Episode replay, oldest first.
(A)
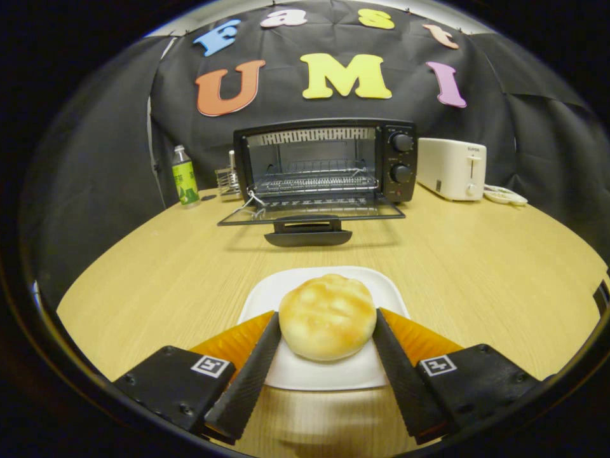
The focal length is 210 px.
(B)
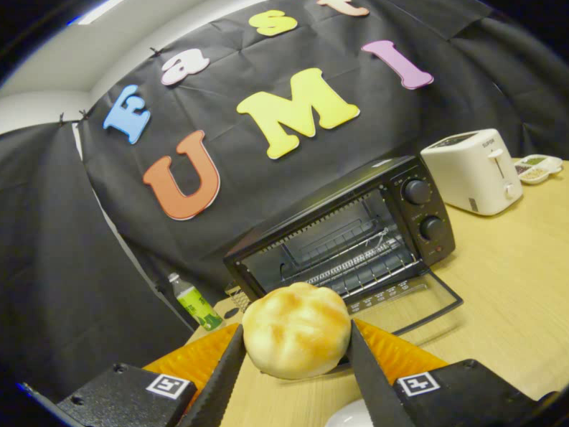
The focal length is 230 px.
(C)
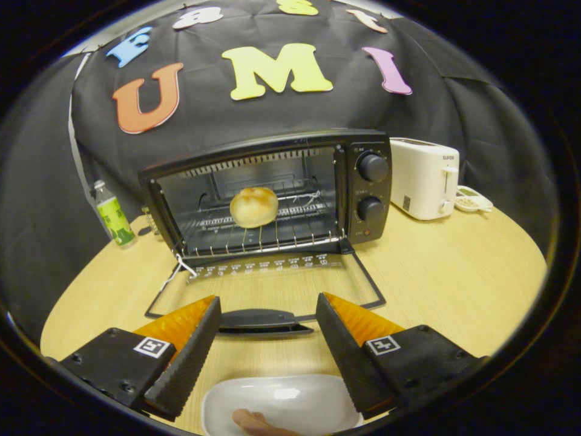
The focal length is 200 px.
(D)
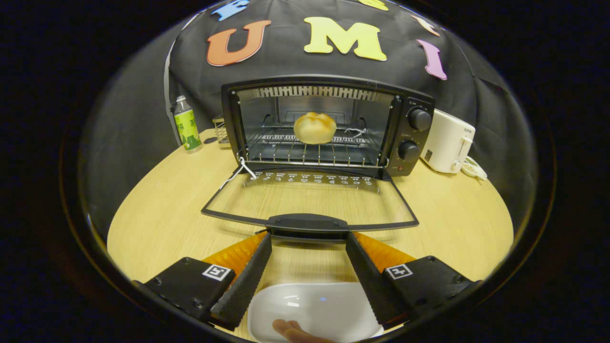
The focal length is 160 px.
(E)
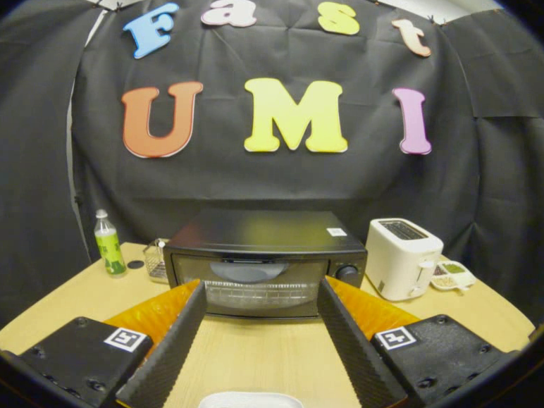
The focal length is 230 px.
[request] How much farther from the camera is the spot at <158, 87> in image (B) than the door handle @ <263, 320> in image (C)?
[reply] 67.8cm
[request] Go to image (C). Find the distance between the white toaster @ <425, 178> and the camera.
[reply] 29.6cm
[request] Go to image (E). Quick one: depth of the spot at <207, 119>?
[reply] 69.7cm
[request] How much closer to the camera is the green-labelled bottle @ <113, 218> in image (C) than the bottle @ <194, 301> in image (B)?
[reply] 17.6cm
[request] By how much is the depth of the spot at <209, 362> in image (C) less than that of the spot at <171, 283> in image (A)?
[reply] 8.0cm
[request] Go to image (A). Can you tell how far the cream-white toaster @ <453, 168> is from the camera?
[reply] 36.1cm
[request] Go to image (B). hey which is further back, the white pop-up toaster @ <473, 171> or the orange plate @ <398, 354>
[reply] The white pop-up toaster
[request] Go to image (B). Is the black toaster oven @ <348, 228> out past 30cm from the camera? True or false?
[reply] True
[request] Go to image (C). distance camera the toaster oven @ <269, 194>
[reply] 26.2cm
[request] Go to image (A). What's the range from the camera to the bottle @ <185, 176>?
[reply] 50.2cm
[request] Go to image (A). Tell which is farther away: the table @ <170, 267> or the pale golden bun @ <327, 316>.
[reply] The table
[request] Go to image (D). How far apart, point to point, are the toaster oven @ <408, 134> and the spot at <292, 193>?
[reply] 22.1cm
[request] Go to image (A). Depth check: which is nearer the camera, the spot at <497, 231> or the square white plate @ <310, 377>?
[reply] The square white plate @ <310, 377>
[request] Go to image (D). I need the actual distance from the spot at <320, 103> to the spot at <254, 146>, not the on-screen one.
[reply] 23.3cm
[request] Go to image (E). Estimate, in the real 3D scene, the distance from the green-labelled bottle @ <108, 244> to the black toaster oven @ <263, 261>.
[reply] 41.0cm
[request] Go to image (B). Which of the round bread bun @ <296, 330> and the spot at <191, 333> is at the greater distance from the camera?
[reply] The spot at <191, 333>
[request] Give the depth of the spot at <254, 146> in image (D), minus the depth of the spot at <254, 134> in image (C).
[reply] -26.7cm
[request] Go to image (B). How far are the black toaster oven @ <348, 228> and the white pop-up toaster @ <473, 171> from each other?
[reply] 31.6cm
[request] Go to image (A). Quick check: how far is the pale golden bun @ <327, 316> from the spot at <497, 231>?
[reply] 38.1cm
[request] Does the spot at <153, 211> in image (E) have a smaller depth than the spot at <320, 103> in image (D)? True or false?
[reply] False
